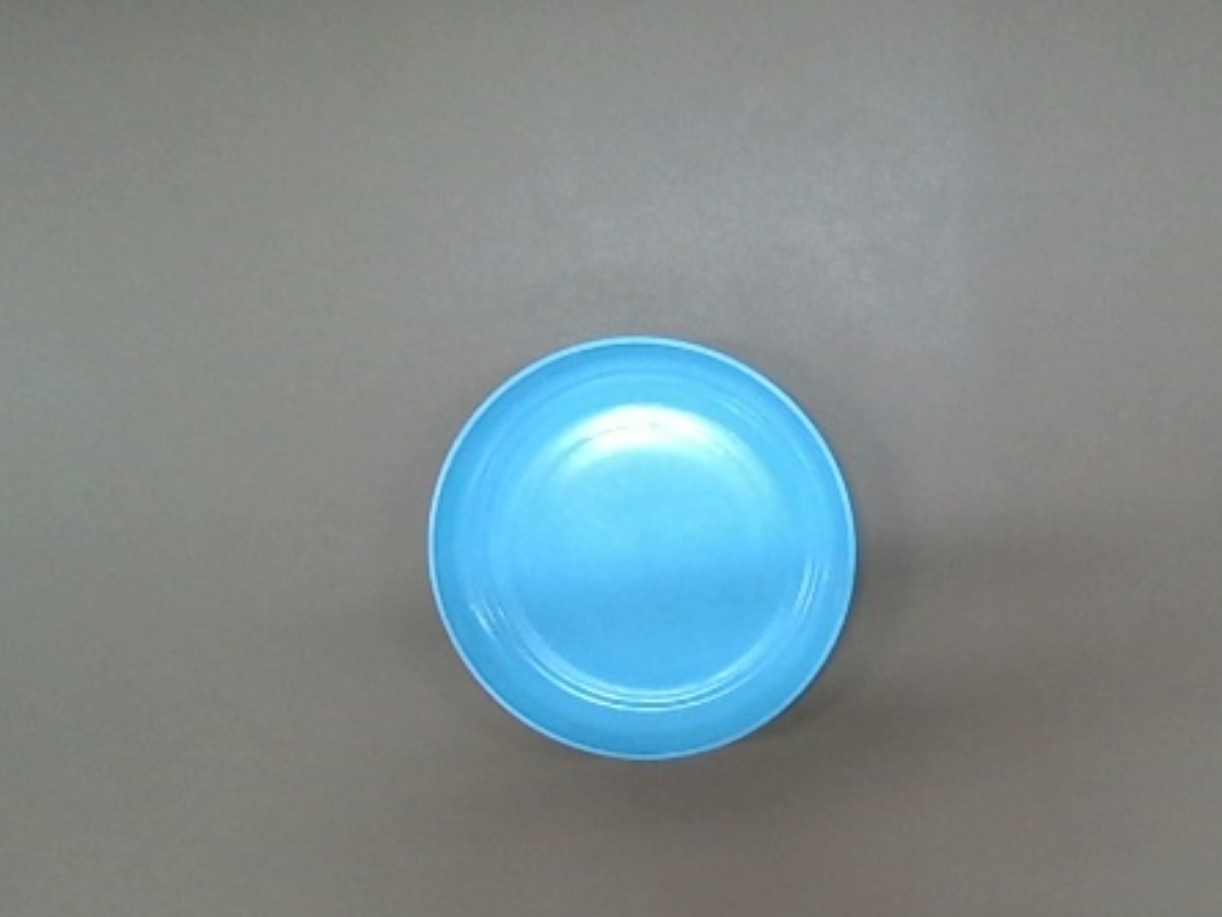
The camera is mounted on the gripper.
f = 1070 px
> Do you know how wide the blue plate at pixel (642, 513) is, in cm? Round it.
20 centimeters.
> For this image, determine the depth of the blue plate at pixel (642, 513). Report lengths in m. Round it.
0.51 meters.
